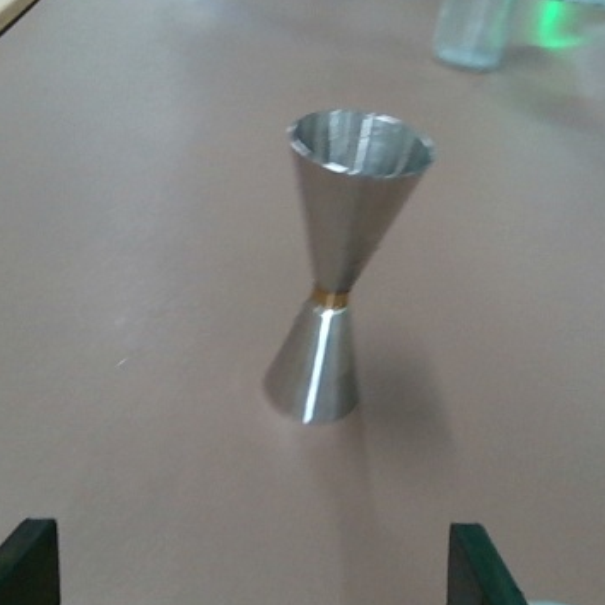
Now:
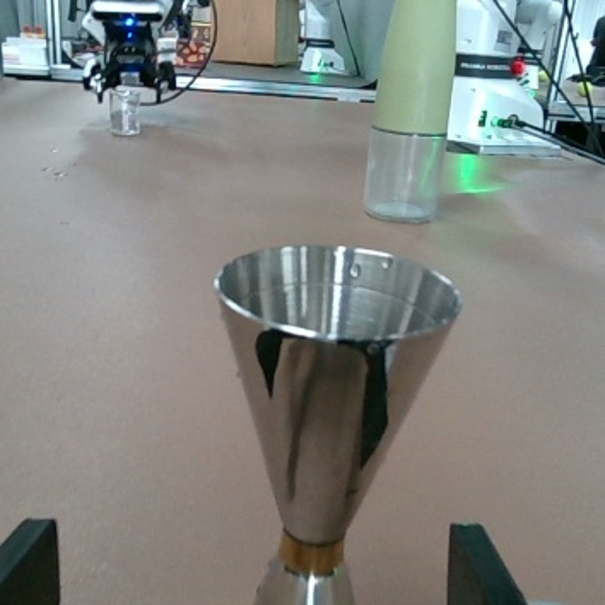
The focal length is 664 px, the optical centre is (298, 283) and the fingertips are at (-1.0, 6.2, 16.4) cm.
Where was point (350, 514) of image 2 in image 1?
[354, 277]
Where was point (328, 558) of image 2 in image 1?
[340, 298]
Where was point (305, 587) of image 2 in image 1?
[321, 316]
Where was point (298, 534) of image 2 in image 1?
[321, 286]
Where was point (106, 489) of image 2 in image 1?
[189, 257]
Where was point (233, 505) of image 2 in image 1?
[282, 273]
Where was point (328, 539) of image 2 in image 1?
[341, 285]
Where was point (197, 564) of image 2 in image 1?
[254, 307]
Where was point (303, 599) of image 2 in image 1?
[320, 323]
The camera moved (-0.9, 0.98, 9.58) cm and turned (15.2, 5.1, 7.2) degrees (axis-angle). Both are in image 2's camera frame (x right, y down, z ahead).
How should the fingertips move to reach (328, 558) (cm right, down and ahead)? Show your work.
Match in image 1: (340, 298)
Lens distortion: small
Without the rotation = (340, 298) rotated by (-15.2, -5.1, -7.2) degrees = (294, 477)
Parallax in y = 477 - 558 = -81 px
Pixels from centre = 477 - 283 = 194 px
Depth = (focal length × move down - pixels from centre × move ahead) / parallax = (664 × 0.98 - 194 × 9.58) / (-81) = (650.72 - 1858.52) / (-81) = -1207.8 / (-81) = 14.9 cm
Right of the camera = (x - centre x) × depth / focal length = (328 - 298) × 14.9 / 664 = 0.7 cm
Down from the camera = (y - centre y) × depth / focal length = (558 - 283) × 14.9 / 664 = 6.2 cm
From the fingertips = (right, down, depth) - fingertips = (0.7, 6.2, 14.9) - (-1.0, 6.2, 16.4) = (1.7, 0.0, -1.5) cm
Between the fingers? yes
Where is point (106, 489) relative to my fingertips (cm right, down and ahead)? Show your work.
Match in image 1: (189, 257)
Lens distortion: small, but the point shifts too little to triangulate reliably
Estimated depth ≈ 24.2 cm
Right of the camera = (x - centre x) × depth / focal length = (106 - 298) × 24.2 / 664 = -7.0 cm
Down from the camera = (y - centre y) × depth / focal length = (489 - 283) × 24.2 / 664 = 7.5 cm
From the fingertips = (right, down, depth) - fingertips = (-7.0, 7.5, 24.2) - (-1.0, 6.2, 16.4) = (-6.0, 1.3, 7.8) cm
Between the fingers? no
